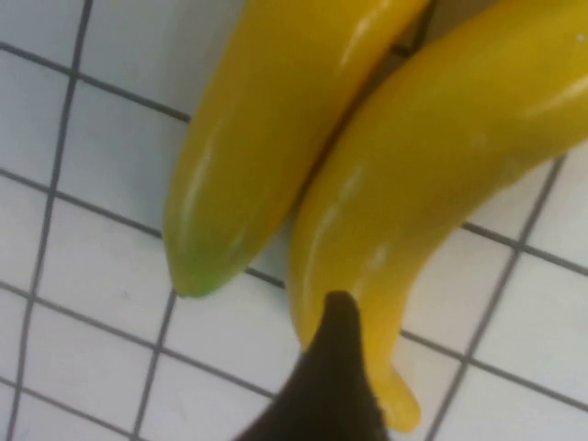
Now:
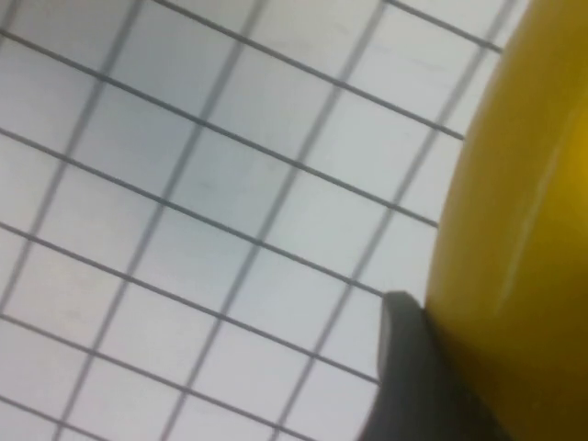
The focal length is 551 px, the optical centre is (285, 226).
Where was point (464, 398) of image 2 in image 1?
on the gripper
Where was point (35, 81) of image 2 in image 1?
out of view
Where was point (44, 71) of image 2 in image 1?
out of view
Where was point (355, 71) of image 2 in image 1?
out of view
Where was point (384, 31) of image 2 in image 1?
out of view
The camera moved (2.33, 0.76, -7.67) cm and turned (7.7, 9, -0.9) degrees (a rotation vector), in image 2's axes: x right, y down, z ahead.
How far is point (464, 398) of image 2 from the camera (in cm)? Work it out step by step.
In image 1: it moves with the camera, so can't triangulate
Estimated depth ≈ 7.7 cm
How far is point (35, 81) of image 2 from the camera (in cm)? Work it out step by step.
In image 1: out of view, so can't triangulate
Estimated depth ≈ 23.0 cm
